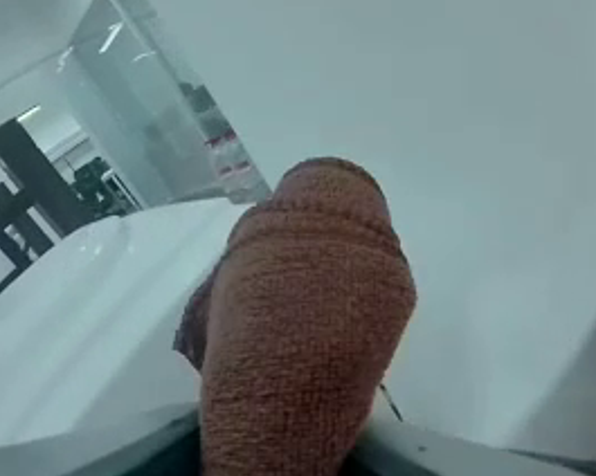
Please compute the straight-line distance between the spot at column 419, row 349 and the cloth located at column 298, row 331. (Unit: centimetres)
~47.5 centimetres.
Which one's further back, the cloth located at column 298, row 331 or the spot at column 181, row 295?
The spot at column 181, row 295.
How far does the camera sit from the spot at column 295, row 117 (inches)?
~12.8 inches.
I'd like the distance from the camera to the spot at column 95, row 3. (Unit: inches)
~102.2 inches.
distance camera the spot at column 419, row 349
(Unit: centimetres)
~48.5 centimetres.
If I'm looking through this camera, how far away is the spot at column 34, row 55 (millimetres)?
~2959 millimetres.
